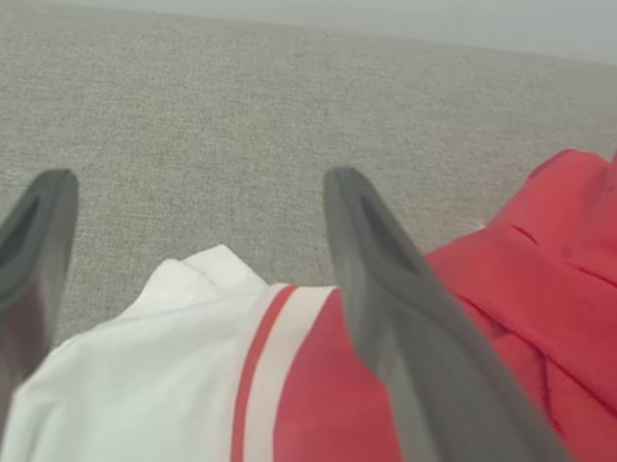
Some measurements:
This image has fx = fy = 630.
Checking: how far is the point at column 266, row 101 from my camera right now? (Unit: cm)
Approximately 33.8cm
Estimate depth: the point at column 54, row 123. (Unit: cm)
Approximately 29.0cm
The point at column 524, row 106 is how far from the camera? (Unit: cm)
Approximately 38.2cm
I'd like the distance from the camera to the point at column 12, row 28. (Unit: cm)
Approximately 36.5cm
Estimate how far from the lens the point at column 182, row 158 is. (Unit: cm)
Approximately 28.7cm
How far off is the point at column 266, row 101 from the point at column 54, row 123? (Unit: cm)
Approximately 11.4cm
